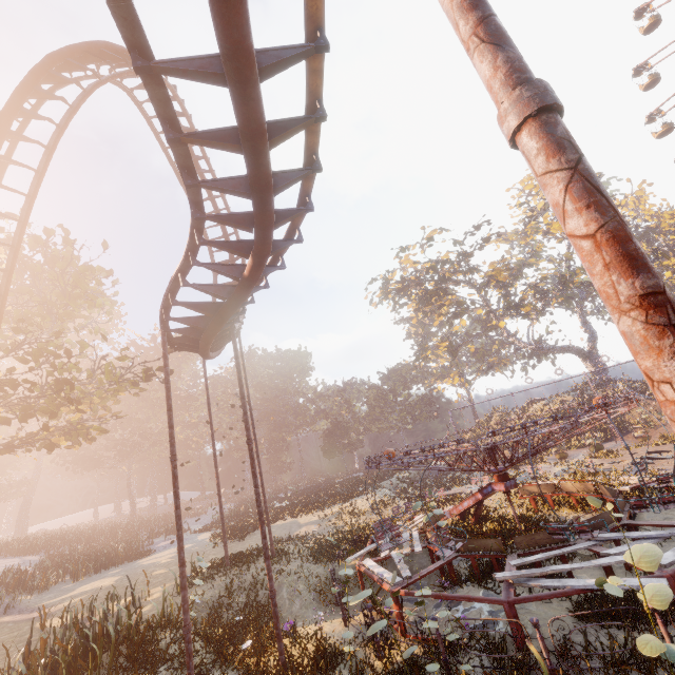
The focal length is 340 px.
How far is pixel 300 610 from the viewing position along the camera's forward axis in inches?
472

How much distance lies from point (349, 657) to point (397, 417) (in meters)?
62.1

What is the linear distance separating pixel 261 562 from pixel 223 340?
10586mm

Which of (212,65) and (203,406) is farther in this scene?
(203,406)

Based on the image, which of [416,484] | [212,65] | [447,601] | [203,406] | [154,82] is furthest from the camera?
[203,406]

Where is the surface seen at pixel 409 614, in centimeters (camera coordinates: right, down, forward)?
(139, 532, 649)

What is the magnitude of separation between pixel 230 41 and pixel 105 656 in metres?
13.3

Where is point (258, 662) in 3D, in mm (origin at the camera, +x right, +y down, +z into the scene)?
(-2081, 8616, 8938)

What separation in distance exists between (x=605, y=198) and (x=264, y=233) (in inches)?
217

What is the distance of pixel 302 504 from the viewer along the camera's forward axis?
102 ft

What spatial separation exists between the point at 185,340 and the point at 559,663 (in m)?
11.9

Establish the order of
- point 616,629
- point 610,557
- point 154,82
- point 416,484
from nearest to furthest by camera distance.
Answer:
point 154,82
point 616,629
point 610,557
point 416,484

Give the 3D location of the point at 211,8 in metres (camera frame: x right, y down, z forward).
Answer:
(-1.16, -3.02, 3.11)

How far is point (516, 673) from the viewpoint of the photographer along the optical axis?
6609mm

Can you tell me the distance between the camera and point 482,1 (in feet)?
4.90

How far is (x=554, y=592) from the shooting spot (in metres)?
7.17

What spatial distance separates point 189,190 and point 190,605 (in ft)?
46.1

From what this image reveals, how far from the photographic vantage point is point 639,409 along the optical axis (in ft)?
97.1

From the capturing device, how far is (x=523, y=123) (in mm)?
1315

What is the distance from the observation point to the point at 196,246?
7246 millimetres

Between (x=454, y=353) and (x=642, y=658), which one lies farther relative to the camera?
(x=454, y=353)

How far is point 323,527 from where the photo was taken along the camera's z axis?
73.5 feet

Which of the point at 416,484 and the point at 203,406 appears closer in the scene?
the point at 416,484
